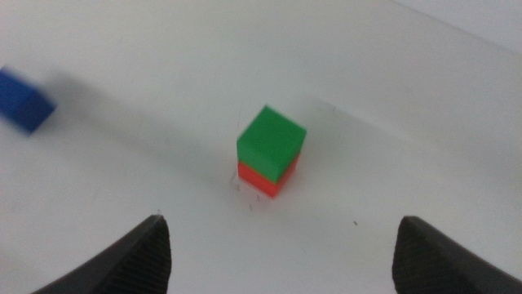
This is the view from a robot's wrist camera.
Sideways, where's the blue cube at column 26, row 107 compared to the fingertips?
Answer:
left 0.28 meters
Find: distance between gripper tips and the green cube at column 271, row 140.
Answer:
0.23 meters
